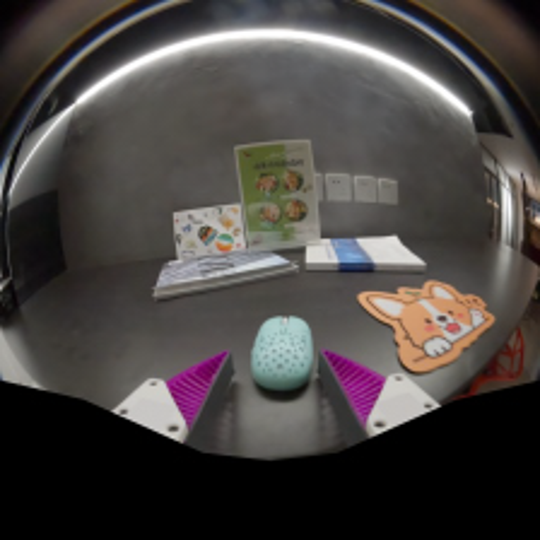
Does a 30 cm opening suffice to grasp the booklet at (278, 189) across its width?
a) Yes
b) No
a) Yes

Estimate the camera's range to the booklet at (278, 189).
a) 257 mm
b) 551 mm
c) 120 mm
b) 551 mm

